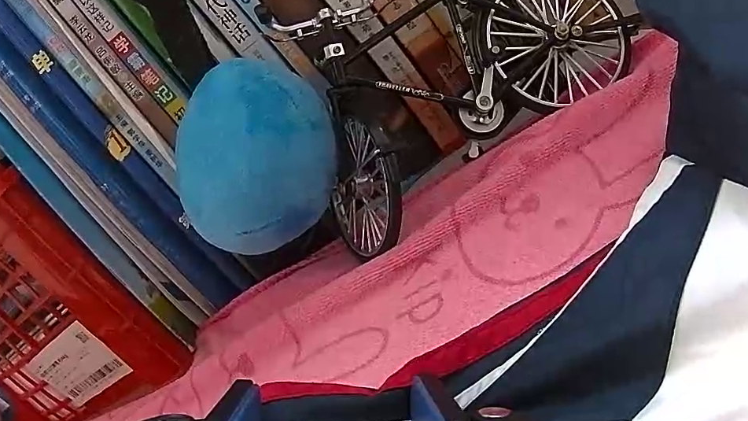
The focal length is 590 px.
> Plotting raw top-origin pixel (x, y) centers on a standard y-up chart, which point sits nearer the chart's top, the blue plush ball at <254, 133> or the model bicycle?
the blue plush ball
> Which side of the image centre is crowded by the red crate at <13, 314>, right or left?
left
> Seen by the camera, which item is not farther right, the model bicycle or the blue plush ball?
the blue plush ball
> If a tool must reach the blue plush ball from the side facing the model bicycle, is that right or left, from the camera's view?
right
